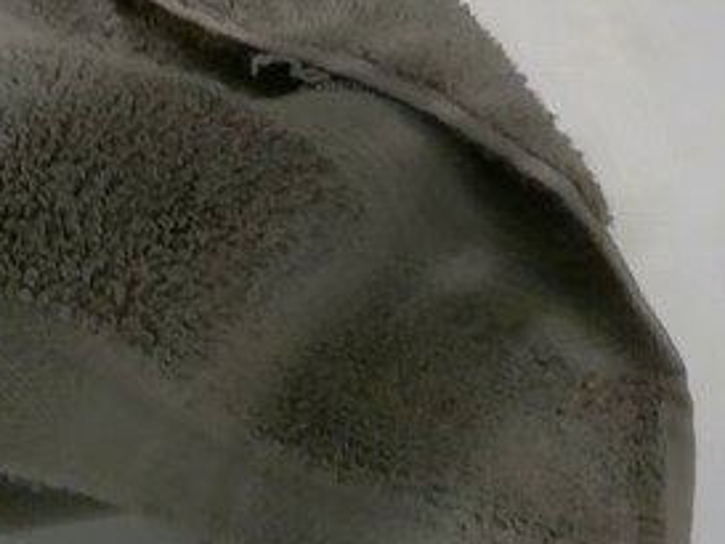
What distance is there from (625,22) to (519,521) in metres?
0.22

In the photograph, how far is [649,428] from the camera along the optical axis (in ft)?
0.83

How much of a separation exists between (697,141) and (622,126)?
0.03 meters

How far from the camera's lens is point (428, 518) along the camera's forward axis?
212mm

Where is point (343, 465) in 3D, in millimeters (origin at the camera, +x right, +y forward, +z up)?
(-4, 207, -38)

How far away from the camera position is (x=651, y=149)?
0.34 meters

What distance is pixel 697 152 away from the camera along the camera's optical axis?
1.150 feet

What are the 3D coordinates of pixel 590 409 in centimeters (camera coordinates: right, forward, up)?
(5.3, 24.7, -3.2)

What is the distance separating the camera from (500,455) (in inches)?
8.95

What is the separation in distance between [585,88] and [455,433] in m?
0.16

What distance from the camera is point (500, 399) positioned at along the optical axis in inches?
9.27

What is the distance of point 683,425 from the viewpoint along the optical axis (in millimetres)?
259

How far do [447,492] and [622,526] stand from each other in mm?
46

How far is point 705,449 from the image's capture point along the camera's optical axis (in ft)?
0.87

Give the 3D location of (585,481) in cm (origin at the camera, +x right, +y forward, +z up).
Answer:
(5.0, 23.7, -4.6)

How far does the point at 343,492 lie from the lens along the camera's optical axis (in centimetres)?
20.6
